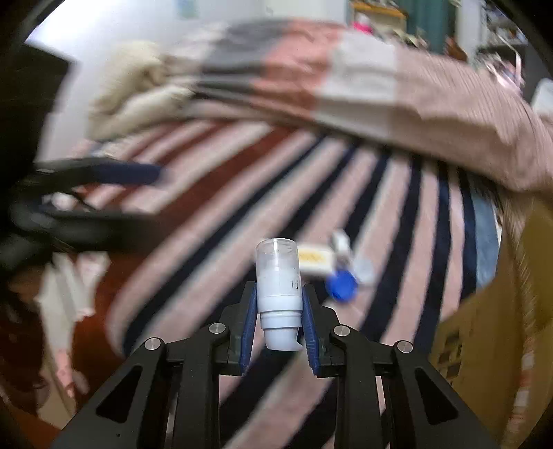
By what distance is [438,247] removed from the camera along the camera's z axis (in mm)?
238

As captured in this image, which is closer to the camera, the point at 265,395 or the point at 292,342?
the point at 292,342

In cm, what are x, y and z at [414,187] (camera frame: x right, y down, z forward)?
(24.8, -8.6, 31.6)

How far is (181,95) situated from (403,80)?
1.819 feet

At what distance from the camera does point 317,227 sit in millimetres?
266

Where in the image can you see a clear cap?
[278, 276]

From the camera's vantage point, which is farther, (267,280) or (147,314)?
(147,314)

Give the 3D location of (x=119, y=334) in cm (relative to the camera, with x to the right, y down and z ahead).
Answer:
(-18.4, 11.6, 18.0)

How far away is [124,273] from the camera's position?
0.226 meters

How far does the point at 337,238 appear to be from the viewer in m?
0.215

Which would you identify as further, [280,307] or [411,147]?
[411,147]

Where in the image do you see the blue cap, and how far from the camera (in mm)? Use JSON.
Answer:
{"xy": [342, 285], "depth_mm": 202}

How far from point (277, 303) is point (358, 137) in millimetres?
451

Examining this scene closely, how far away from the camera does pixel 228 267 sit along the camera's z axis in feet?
0.769

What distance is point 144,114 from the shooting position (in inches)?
18.28

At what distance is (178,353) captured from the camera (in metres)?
0.065

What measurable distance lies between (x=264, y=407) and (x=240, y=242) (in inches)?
7.25

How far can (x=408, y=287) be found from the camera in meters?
0.208

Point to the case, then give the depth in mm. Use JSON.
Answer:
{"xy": [313, 260], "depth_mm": 222}

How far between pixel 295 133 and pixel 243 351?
1.465 feet
